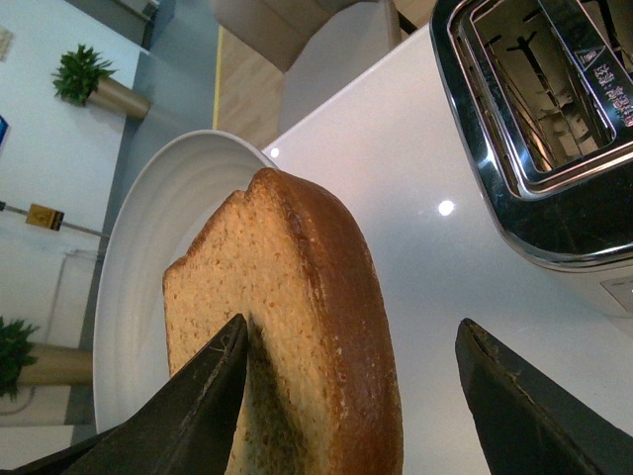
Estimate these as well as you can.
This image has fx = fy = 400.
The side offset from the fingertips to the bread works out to 1.7 cm left.
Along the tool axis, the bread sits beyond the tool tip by 0.5 cm.
